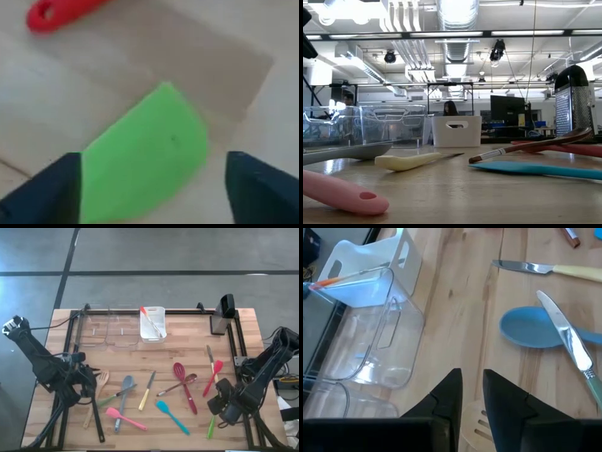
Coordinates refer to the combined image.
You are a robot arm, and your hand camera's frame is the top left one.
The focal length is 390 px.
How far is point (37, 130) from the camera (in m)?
0.170
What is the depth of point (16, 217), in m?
0.068
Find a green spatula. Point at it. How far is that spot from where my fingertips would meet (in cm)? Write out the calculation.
Where the fingertips would meet: at (163, 171), depth ≈ 10.9 cm
Green spatula: at (143, 155), depth ≈ 17.0 cm
Ahead = object depth − fingertip depth = 17.0 − 10.9 = 6.1 cm
Right of the fingertips ≈ -0.3 cm
Down from the fingertips ≈ 0.3 cm
Total distance = √(ahead² + right² + down²) = √(6.1² + (-0.3)² + 0.3²) = 6.1 cm
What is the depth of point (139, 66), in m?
0.166
